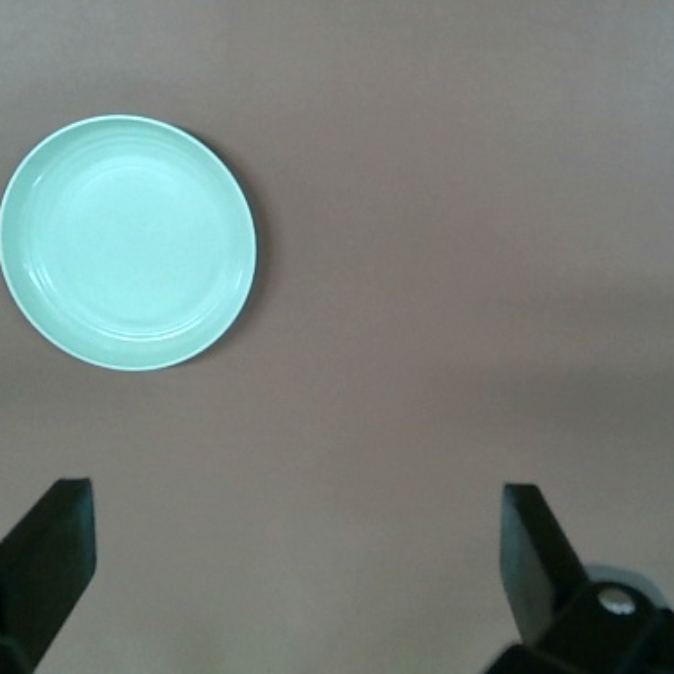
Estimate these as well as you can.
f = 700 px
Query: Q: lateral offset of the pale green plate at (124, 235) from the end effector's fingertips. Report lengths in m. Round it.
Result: Just about 0.16 metres left.
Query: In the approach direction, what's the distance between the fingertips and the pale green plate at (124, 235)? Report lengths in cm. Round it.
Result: 39 centimetres from the fingertips.
